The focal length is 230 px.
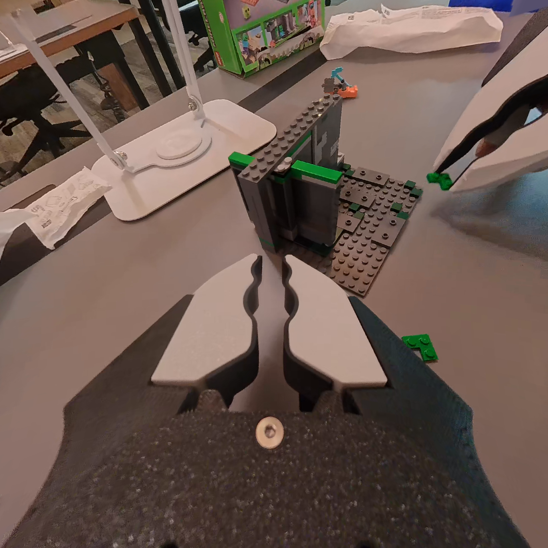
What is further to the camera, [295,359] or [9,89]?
[9,89]

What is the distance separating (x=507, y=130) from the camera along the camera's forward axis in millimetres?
176

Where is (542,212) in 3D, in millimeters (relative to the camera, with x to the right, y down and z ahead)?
(217, -50, 186)

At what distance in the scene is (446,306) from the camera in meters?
0.16

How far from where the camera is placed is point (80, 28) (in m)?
0.99

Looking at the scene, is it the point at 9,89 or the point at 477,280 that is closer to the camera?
the point at 477,280

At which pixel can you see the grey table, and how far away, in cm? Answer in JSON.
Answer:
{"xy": [148, 311], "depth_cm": 19.5}

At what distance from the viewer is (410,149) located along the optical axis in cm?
24.7

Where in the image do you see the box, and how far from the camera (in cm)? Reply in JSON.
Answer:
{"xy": [261, 35], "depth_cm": 37.4}

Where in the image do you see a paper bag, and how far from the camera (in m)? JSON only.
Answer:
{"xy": [409, 32], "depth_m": 0.326}

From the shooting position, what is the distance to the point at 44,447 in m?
0.15

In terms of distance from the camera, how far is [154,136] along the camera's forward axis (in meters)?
0.34

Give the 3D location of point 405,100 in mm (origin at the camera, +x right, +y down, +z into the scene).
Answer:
(168, -222, 294)

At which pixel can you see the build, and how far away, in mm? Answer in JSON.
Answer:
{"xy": [292, 189], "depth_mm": 162}

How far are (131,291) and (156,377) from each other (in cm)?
17.6

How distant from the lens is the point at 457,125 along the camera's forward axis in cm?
17.0

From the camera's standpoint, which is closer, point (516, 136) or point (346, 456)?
point (346, 456)

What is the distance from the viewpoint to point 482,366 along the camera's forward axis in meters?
0.14

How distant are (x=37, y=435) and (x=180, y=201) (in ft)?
0.74

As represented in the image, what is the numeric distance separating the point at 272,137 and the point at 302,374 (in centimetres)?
30.0

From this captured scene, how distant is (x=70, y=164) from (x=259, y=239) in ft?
1.14
